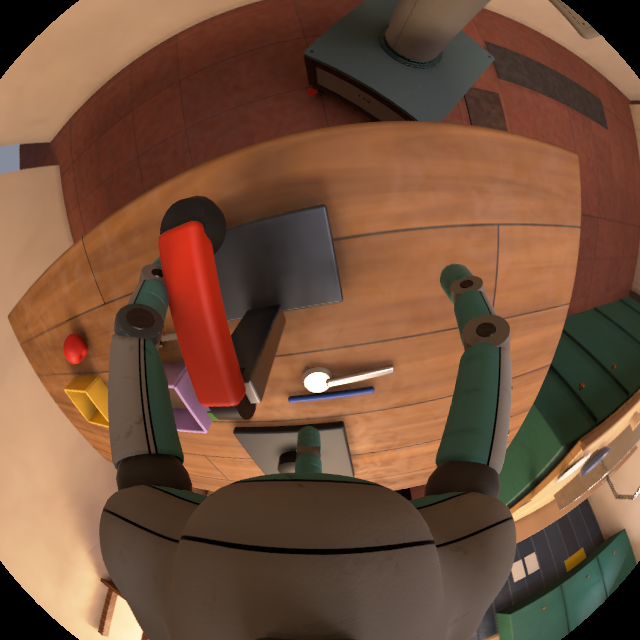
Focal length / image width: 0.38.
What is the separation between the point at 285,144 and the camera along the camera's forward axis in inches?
6.88

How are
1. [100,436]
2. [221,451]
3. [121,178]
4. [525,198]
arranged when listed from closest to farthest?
[525,198] → [221,451] → [100,436] → [121,178]

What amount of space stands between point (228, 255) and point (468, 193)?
240 mm

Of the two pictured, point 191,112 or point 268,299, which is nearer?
point 268,299

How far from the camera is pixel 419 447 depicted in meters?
0.375

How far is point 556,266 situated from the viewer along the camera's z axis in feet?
0.681

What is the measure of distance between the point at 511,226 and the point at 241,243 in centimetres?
28.4

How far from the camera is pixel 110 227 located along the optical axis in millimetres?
205

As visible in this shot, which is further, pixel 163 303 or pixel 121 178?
pixel 121 178

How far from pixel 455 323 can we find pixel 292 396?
0.740 feet

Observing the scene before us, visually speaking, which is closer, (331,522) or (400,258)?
(331,522)

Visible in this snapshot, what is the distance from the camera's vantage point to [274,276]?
21.1 cm

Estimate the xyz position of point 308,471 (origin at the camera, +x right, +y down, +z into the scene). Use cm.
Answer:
(-0.9, 11.2, 15.5)

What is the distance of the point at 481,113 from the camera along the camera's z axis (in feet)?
2.015

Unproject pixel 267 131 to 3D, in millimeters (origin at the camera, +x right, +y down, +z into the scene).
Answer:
(-211, -756, 746)

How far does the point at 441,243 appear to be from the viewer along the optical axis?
212 mm

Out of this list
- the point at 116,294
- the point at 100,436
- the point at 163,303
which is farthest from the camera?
the point at 100,436

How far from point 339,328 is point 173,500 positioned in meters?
0.233

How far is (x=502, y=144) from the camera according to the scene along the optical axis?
15.3 cm

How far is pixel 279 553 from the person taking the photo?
0.017 meters

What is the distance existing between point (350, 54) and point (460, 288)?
2.635 feet

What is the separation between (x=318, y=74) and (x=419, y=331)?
867 millimetres

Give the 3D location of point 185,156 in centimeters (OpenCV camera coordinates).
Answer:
(-59.4, -72.2, 77.8)
